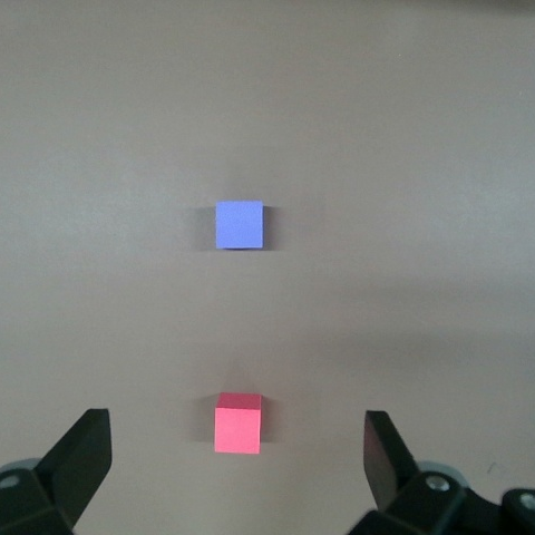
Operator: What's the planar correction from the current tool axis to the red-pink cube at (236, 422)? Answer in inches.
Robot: In the gripper's own frame, pointing the fingers straight at the red-pink cube at (236, 422) calls for a shift of 1.1 in to the left and 6.9 in down.
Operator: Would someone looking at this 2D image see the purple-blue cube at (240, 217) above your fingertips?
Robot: Yes.
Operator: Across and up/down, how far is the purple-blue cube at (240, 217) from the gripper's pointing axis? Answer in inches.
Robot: Move the gripper 0.8 in to the left and 3.8 in up.
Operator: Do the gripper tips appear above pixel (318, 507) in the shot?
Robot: Yes.
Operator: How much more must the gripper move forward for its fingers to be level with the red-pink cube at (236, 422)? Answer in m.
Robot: Roughly 0.402 m.
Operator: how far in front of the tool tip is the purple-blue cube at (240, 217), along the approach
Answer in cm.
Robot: About 40.4 cm.
